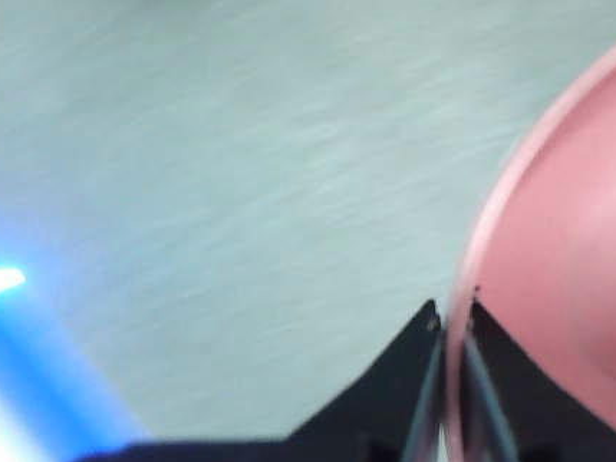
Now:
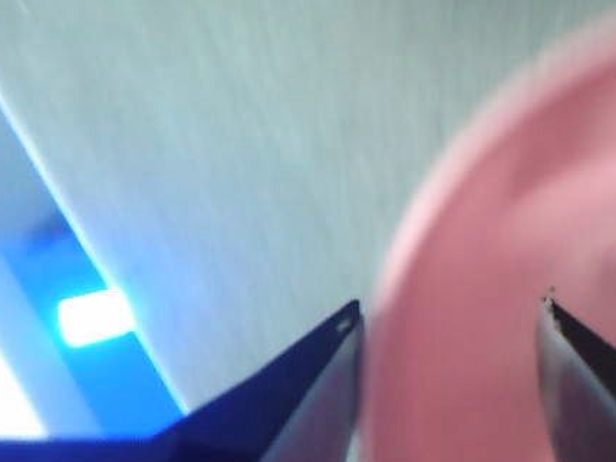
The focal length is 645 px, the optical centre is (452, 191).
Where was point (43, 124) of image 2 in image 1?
out of view
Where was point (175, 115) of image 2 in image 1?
out of view
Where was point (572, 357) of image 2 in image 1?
on the gripper
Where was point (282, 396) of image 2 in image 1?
on the gripper
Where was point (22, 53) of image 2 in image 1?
out of view
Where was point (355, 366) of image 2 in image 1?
on the gripper
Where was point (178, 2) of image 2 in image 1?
out of view
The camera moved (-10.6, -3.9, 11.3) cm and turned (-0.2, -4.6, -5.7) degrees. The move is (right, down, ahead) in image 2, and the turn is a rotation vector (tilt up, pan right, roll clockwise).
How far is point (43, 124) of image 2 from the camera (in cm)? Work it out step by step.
Match in image 1: out of view, so can't triangulate
Estimated depth ≈ 19.3 cm
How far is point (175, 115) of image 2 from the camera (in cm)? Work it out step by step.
Match in image 1: out of view, so can't triangulate
Estimated depth ≈ 19.1 cm
